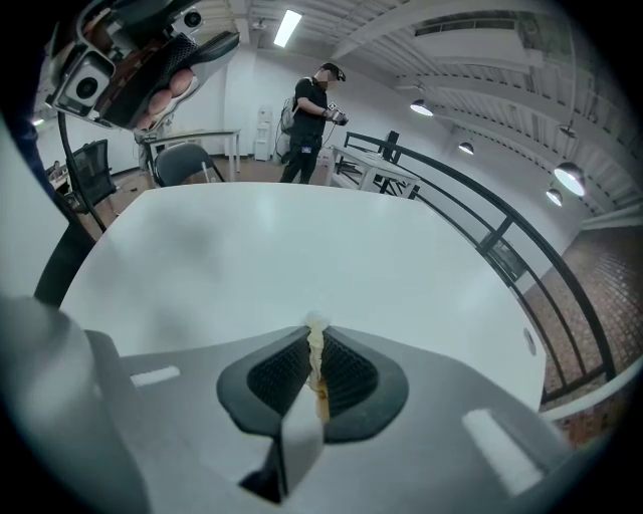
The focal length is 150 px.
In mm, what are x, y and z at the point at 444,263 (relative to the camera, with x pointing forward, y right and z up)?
(212, 211, -20)

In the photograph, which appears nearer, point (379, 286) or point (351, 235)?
point (379, 286)

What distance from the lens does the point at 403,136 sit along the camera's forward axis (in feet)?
11.235

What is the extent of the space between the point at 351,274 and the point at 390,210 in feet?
0.734

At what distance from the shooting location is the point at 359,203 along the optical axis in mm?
294

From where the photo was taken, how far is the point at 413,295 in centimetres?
15.2

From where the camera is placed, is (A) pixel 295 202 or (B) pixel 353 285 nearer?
(B) pixel 353 285

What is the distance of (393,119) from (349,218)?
4.905m

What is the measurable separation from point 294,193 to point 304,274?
17.9 cm

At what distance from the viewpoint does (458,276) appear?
0.195m

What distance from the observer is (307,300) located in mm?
126

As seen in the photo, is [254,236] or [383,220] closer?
[254,236]

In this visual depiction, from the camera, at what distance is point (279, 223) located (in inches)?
7.68

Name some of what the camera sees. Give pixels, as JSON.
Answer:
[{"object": "table", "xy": [300, 251]}, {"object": "person", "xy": [313, 116]}]

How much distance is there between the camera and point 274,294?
0.405ft

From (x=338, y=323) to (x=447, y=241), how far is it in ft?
1.056

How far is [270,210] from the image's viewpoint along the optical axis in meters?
0.212

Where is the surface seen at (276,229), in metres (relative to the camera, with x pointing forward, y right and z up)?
(0.185, -0.054, 0.028)
